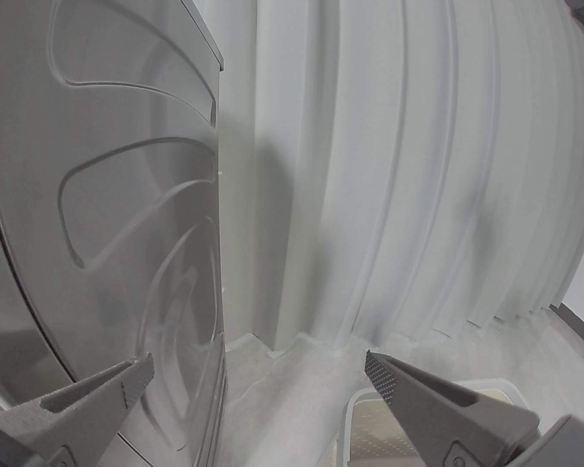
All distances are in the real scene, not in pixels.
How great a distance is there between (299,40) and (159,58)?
0.443 metres

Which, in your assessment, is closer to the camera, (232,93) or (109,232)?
(109,232)

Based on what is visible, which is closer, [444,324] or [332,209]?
[332,209]

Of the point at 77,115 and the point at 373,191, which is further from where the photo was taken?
the point at 373,191

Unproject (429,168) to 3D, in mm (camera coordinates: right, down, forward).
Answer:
(387, -181, 582)

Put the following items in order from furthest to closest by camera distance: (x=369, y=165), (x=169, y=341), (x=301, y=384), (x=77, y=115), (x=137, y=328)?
1. (x=301, y=384)
2. (x=369, y=165)
3. (x=169, y=341)
4. (x=137, y=328)
5. (x=77, y=115)

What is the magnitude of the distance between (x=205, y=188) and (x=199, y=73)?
0.144m

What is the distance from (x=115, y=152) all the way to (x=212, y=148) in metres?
0.226

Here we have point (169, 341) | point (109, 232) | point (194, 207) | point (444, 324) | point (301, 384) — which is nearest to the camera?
point (109, 232)

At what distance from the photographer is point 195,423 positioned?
0.754ft

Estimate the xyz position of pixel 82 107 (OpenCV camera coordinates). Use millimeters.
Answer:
(-86, -56, 64)

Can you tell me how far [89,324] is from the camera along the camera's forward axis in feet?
0.241

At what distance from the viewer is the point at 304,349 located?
30.53 inches

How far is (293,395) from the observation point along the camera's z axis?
0.596 meters

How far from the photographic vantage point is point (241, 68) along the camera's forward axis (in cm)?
46.2

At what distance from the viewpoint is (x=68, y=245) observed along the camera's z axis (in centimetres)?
6.4

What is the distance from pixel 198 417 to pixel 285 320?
0.465m

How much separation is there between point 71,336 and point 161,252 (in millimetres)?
102

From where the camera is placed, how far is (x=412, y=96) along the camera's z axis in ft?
1.814

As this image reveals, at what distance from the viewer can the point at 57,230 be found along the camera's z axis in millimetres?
57

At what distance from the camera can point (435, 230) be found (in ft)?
2.368

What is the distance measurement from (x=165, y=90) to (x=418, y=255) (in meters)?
0.727

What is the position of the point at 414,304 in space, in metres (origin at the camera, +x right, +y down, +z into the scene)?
(0.478, 0.265, 0.813)
